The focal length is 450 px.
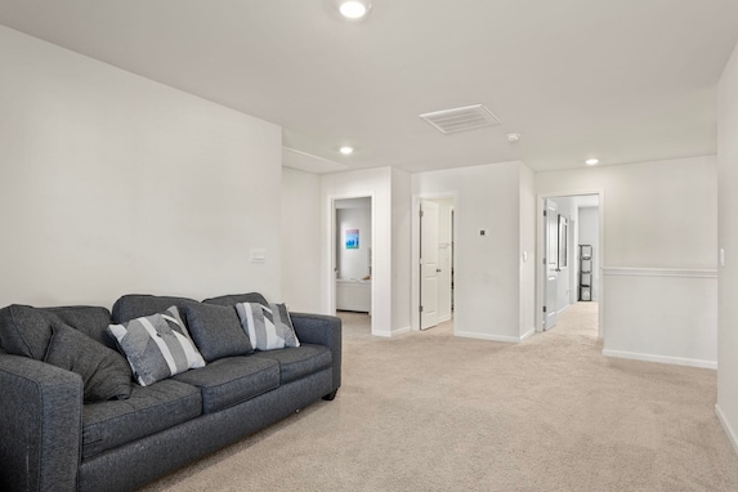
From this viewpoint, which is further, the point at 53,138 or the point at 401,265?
the point at 401,265

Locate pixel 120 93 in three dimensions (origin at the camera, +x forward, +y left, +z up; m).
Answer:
(3.04, 1.68, 1.03)

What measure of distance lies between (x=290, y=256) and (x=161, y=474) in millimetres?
3956

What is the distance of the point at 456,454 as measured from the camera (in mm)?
2547

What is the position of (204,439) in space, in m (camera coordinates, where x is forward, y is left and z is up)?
(2.33, 0.87, -1.03)

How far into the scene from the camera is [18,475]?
1724 millimetres

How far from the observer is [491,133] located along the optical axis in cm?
450

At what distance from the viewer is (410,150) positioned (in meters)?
5.18

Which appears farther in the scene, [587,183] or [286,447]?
[587,183]

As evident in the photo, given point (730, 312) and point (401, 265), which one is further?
point (401, 265)

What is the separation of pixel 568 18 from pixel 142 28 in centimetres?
232

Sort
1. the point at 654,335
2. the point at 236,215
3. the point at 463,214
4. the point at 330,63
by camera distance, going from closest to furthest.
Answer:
the point at 330,63
the point at 236,215
the point at 654,335
the point at 463,214

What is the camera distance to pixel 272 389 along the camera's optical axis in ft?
9.16

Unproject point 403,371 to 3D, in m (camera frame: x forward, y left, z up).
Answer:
(4.29, -0.34, -1.22)

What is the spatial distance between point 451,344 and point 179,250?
3.50 metres

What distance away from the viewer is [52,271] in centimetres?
265

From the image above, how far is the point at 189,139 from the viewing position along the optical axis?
11.4 ft

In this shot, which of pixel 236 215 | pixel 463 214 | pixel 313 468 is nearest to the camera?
pixel 313 468

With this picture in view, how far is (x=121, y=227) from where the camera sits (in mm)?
3013

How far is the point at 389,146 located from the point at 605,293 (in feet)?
9.60

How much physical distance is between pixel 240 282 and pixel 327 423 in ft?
4.93

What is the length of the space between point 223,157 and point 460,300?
378 cm

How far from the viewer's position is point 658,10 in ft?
7.63
